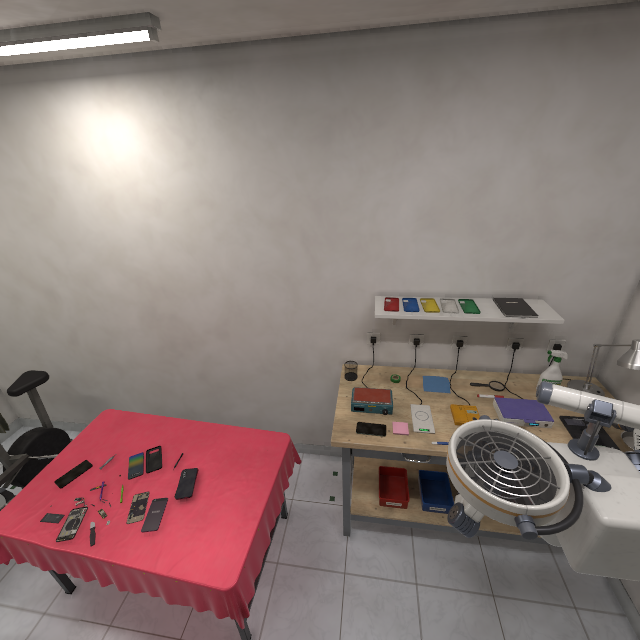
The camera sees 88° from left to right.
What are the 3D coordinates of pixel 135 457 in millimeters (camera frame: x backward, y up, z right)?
(-1807, -756, -1015)

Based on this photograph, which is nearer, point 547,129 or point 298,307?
point 547,129

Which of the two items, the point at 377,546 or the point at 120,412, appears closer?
the point at 377,546

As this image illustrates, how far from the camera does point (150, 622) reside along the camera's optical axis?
1730 mm

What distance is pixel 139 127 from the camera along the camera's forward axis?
168.2cm

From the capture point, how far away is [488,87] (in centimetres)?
139.8

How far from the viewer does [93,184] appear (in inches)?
73.28

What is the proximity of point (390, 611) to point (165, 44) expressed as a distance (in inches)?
116.20

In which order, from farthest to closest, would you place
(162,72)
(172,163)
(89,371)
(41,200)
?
(89,371)
(41,200)
(172,163)
(162,72)

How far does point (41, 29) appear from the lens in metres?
1.173

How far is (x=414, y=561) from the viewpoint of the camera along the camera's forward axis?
1928mm

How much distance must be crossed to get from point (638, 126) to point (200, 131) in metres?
1.964

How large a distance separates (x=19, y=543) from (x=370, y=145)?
2.419 meters

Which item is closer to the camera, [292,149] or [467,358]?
[292,149]

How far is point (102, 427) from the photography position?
6.657ft

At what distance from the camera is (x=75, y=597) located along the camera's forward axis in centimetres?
184.3

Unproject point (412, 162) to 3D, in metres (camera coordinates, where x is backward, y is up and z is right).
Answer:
(-1.572, 0.754, 0.443)

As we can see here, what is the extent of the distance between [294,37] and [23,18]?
3.162ft

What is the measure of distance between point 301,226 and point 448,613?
2182 mm

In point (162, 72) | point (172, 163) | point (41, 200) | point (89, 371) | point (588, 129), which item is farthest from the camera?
point (89, 371)

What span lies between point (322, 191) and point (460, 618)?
2311 millimetres

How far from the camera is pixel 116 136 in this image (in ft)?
5.643

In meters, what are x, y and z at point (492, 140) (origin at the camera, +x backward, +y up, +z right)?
(-1.484, 0.811, 0.779)
